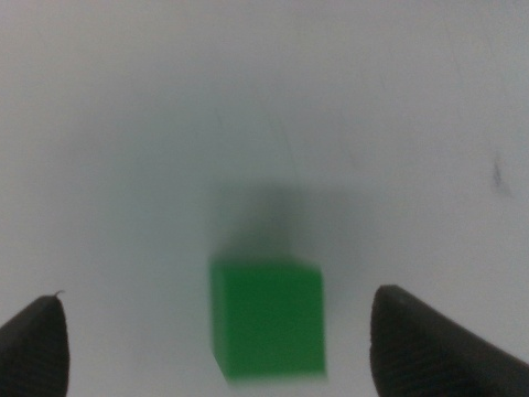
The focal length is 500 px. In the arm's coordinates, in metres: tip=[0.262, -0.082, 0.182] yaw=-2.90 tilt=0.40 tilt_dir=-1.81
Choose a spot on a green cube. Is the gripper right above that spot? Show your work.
Green cube: at (266, 291)
Where the gripper would land: (157, 254)
Error right in the picture ~ 0.046 m
Error up in the picture ~ -0.015 m
Picture right, in the arm's axes = (cos(yaw), sin(yaw)) = (cos(-2.90), sin(-2.90)) = (-0.971, -0.239)
Picture up, in the arm's axes = (-sin(yaw), cos(yaw)) = (0.239, -0.971)
Move = error right * picture right + error up * picture up = 0.046 * (-0.971, -0.239) + (-0.015) * (0.239, -0.971) = (-0.048, 0.004) m
New position = tip + move = (0.262, -0.082) + (-0.048, 0.004) = (0.214, -0.078) m
Length of the move = sqrt((-0.048)**2 + 0.004**2) = 0.048 m
Lined up (within 0.02 m)? 0.048 >= 0.02, so no
